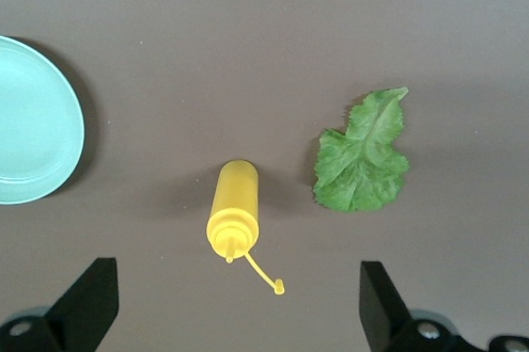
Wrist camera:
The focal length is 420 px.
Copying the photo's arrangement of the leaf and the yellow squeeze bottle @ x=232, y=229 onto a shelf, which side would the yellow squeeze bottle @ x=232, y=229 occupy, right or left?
Left
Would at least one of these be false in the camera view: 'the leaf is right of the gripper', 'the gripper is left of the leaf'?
No
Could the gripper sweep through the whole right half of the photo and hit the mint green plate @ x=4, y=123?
No
